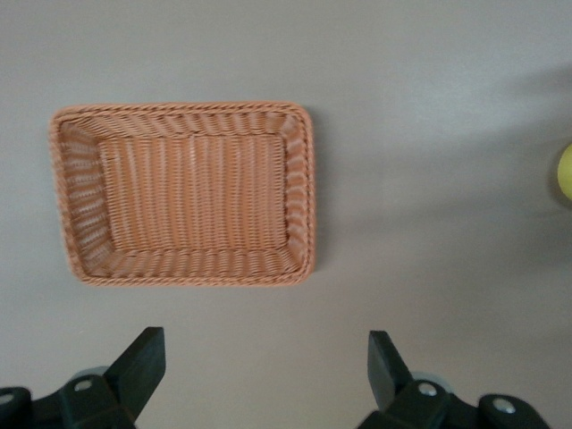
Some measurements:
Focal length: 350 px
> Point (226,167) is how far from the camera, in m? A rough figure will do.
0.51 metres
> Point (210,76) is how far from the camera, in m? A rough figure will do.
0.49 metres
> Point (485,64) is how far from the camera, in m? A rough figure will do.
0.49 metres
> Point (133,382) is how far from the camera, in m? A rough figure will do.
0.12 metres
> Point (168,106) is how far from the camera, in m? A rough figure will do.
0.44 metres
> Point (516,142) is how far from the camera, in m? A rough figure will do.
0.50 metres
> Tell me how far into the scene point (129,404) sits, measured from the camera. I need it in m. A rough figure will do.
0.12 metres
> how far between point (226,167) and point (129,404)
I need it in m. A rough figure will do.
0.42 metres
